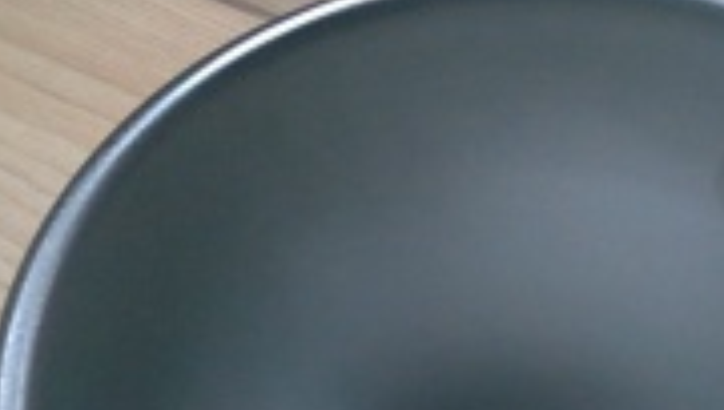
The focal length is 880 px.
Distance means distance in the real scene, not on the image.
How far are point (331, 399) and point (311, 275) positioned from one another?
0.059 feet

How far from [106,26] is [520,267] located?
195 millimetres

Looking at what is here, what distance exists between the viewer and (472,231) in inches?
4.02

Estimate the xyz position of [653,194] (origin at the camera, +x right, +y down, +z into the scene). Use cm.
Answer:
(3.3, -0.1, 9.7)

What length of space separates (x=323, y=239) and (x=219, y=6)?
186mm

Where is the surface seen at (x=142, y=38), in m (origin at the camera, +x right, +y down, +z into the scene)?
(-0.061, -0.047, 0.261)

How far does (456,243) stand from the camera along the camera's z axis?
0.337 ft

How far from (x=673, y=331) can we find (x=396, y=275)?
0.03 metres

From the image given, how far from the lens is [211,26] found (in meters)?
0.26

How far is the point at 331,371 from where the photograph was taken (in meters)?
0.10

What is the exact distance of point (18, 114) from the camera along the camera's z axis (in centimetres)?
24.3

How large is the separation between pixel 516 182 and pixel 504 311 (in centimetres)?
1.9

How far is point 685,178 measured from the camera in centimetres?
9.5

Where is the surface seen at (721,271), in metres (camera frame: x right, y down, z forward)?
(0.041, 0.007, 0.096)

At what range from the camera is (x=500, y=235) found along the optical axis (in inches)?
4.03

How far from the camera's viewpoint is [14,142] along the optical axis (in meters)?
0.24

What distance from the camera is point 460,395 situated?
4.59 inches
